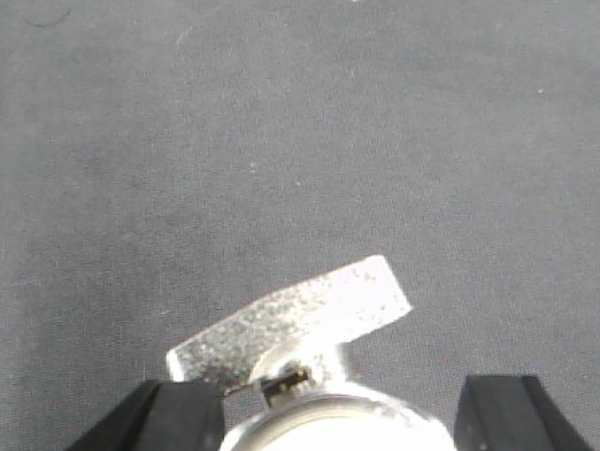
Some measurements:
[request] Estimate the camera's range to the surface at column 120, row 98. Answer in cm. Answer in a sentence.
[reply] The surface at column 120, row 98 appears at a camera distance of 52.8 cm.
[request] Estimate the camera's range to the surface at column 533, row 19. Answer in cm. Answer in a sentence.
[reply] The surface at column 533, row 19 appears at a camera distance of 54.3 cm.
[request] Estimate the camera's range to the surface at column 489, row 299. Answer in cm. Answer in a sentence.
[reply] The surface at column 489, row 299 appears at a camera distance of 44.5 cm.
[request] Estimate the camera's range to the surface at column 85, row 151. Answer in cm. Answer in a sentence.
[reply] The surface at column 85, row 151 appears at a camera distance of 51.0 cm.
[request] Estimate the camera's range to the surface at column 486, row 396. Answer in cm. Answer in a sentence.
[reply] The surface at column 486, row 396 appears at a camera distance of 10.2 cm.
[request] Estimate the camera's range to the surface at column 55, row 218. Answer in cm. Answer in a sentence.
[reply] The surface at column 55, row 218 appears at a camera distance of 48.8 cm.
